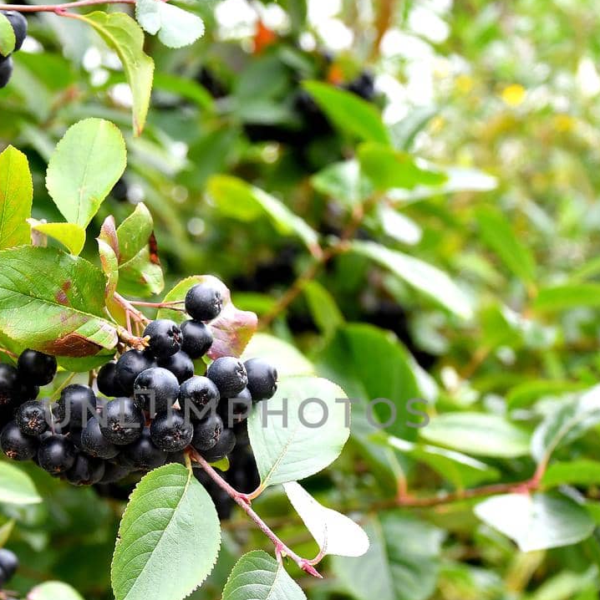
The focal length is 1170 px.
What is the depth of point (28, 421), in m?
0.297
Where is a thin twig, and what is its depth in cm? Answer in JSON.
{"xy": [35, 7], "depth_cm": 31.2}
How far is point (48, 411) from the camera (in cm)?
29.8
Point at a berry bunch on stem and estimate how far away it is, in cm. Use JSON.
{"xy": [110, 414], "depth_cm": 28.4}
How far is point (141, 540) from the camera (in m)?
0.281
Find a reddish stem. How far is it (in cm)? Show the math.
Position in the image: (253, 514)
Endpoints: (189, 450), (318, 577)
Apparent size = √((318 - 189)² + (577 - 450)²) = 181 px
True size ≈ 4.6 cm
Depth = focal length · true size / apparent size = 1170 · 4.6 / 181 = 29.7 cm
